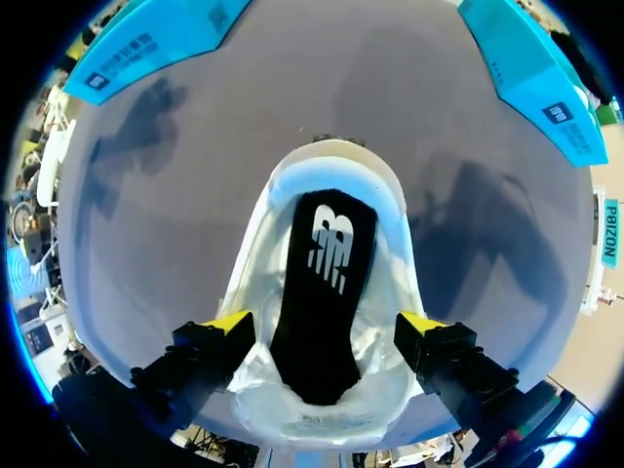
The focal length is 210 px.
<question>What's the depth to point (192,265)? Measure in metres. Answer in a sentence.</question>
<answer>The camera sees point (192,265) at a depth of 0.183 m.</answer>
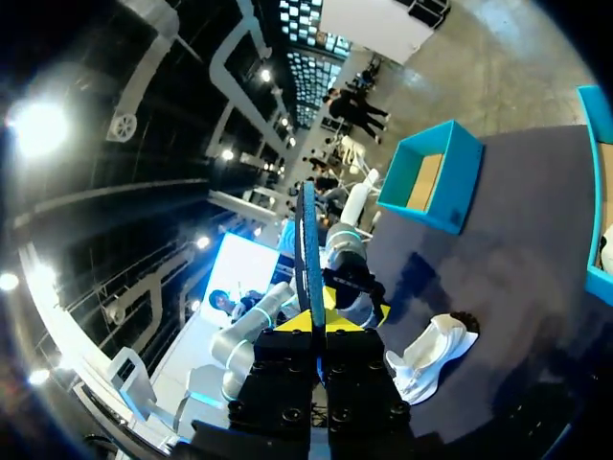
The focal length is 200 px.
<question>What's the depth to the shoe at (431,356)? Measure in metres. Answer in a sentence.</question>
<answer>The camera sees the shoe at (431,356) at a depth of 0.368 m.</answer>
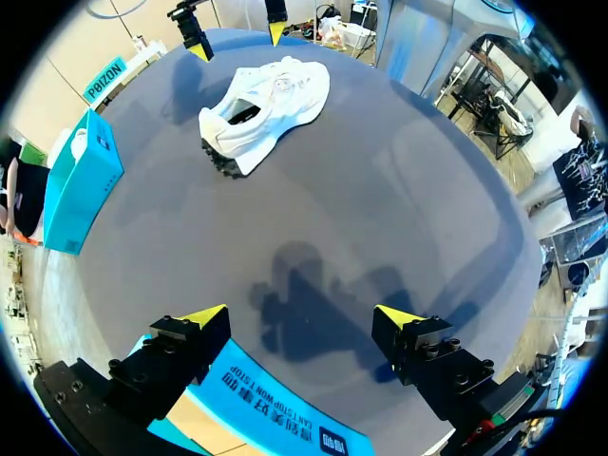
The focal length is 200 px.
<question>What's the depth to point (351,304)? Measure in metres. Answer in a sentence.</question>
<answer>The camera sees point (351,304) at a depth of 0.262 m.</answer>
